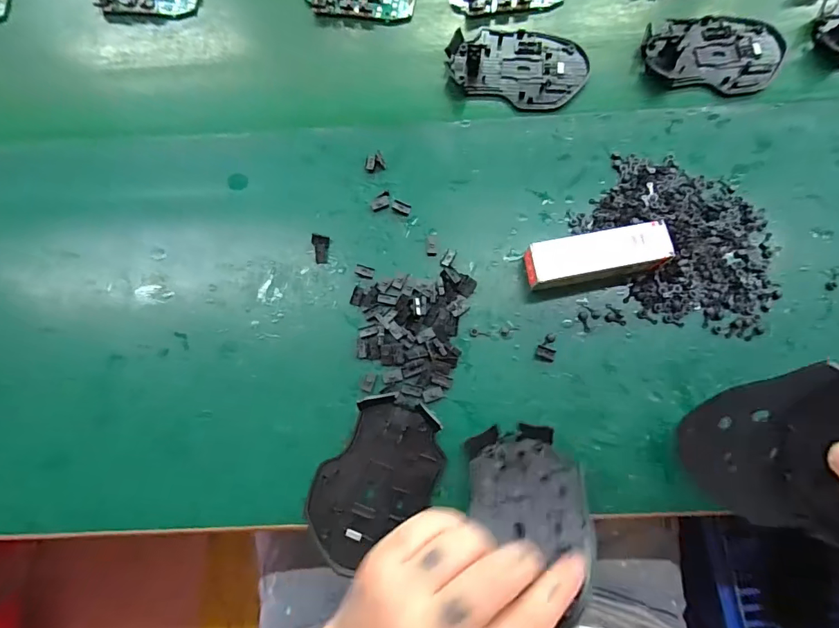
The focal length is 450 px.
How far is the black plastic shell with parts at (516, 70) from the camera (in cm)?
37.5
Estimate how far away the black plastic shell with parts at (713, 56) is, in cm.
37.1
